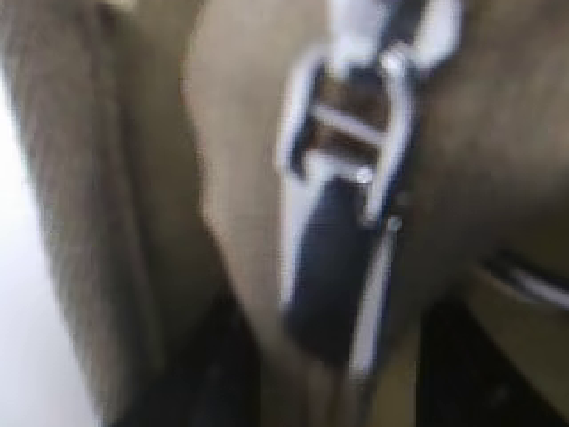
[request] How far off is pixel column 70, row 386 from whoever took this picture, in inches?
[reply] Maybe 8.1 inches.
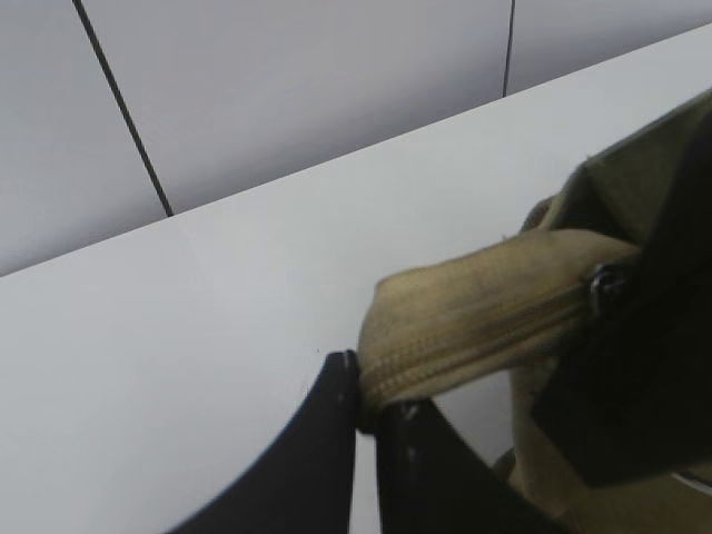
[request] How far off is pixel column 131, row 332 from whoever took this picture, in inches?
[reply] Maybe 14.9 inches.
